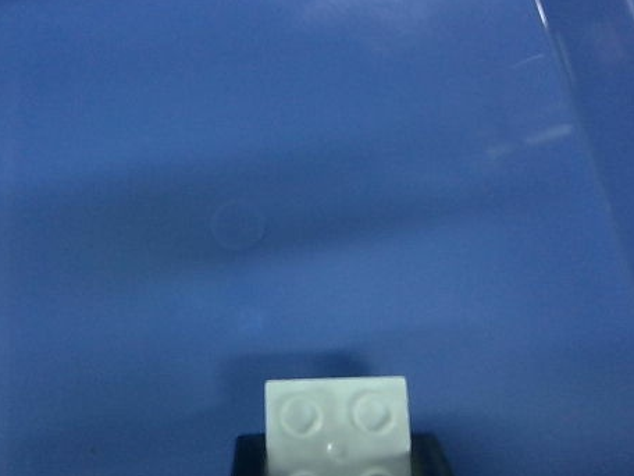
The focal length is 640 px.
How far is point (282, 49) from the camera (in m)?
0.212
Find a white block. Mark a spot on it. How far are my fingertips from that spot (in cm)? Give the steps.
Where the fingertips would meet: pixel (336, 473), depth: about 16.0 cm
White block: pixel (338, 453), depth: about 14.0 cm
Forward = object depth - fingertip depth = 14.0 - 16.0 = -2.0 cm
Right of the fingertips: about -0.1 cm
Down from the fingertips: about -1.2 cm
Straight-line distance = sqrt(forward^2 + right^2 + down^2) = sqrt((-2.0)^2 + (-0.1)^2 + (-1.2)^2) = 2.3 cm
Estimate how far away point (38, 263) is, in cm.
19.1
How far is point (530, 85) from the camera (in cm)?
20.2
